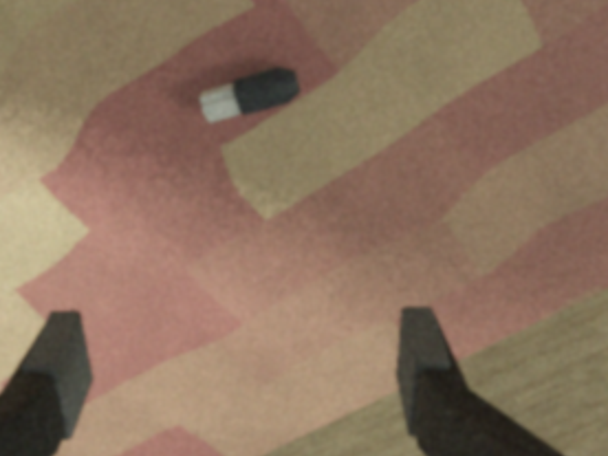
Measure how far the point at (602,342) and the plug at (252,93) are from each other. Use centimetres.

Best guess: 124.4cm.

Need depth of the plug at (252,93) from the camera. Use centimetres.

Somewhere near 27.2cm.

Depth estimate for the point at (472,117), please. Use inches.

The point at (472,117) sits about 11.5in away.

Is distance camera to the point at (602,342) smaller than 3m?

yep

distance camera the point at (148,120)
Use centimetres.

29.4cm.

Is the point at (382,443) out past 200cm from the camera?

nope

